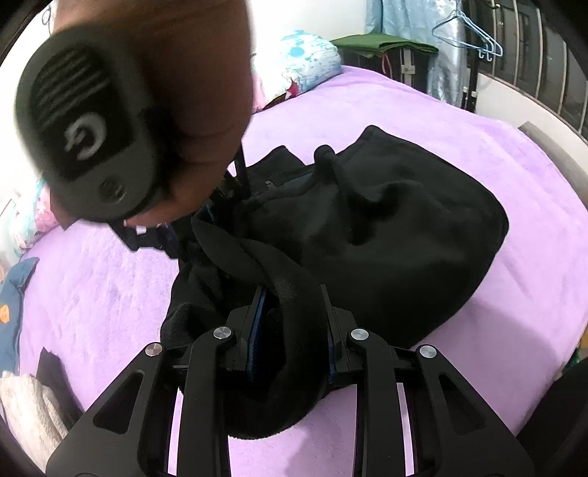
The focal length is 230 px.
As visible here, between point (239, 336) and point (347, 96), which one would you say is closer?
point (239, 336)

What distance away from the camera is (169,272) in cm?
33.3

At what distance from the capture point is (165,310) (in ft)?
0.948

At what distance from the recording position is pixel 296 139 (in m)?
0.508

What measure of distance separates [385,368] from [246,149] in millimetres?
565

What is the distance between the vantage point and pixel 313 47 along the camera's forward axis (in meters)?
0.610

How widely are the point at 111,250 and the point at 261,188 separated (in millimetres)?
398

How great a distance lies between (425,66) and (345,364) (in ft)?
3.905

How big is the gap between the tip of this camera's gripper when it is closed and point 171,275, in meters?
0.276

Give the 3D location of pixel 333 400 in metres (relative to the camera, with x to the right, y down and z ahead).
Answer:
(0.041, 0.154, 0.178)

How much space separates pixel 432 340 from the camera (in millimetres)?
183

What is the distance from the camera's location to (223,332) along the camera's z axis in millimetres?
76

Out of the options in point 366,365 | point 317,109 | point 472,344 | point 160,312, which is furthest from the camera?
point 317,109

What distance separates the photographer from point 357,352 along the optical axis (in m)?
0.070

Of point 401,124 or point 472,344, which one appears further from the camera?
point 401,124

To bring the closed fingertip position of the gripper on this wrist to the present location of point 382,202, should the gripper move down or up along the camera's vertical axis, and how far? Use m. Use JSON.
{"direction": "up", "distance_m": 0.076}

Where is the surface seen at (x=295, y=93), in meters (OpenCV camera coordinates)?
(0.017, -0.525, 0.697)

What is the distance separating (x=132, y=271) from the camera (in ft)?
1.155

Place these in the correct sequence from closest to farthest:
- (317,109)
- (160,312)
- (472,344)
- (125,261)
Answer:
1. (472,344)
2. (160,312)
3. (125,261)
4. (317,109)

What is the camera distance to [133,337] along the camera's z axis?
264mm

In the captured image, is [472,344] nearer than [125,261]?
Yes

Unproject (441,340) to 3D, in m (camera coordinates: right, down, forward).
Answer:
(0.157, 0.104, 0.182)

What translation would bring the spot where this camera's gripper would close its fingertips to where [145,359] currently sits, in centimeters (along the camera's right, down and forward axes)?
(-4.9, 0.6, -7.3)

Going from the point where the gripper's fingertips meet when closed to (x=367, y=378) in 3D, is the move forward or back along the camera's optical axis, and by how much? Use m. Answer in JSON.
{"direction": "back", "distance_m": 0.075}

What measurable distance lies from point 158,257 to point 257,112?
1.903 feet

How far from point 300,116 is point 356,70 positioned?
406mm
